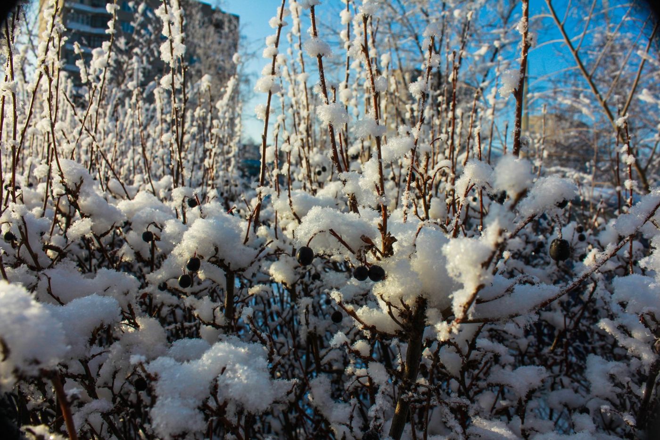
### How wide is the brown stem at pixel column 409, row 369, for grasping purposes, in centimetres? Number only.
0.9

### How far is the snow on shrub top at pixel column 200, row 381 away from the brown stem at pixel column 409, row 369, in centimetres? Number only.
11.9

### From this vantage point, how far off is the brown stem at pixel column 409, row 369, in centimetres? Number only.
26.0

